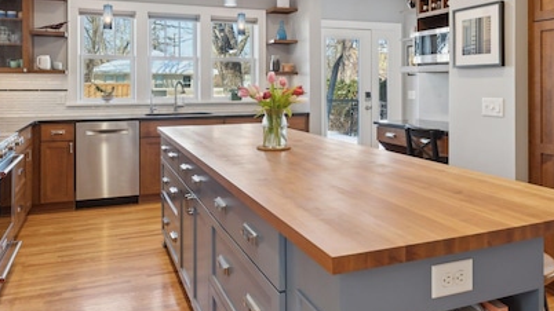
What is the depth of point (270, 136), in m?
2.453
